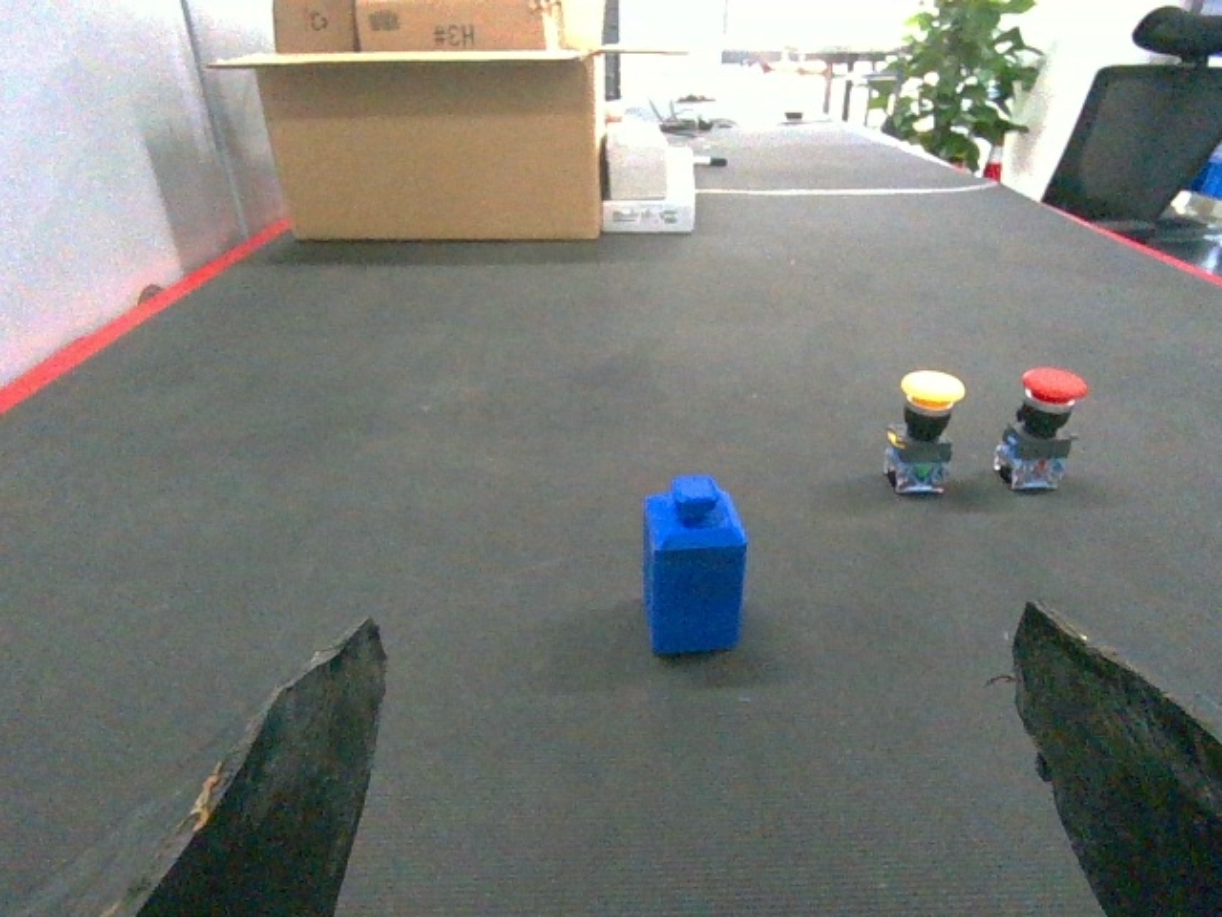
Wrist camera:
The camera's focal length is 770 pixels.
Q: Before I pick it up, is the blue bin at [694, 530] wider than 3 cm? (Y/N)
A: Y
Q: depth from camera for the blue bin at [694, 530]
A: Around 37.4 cm
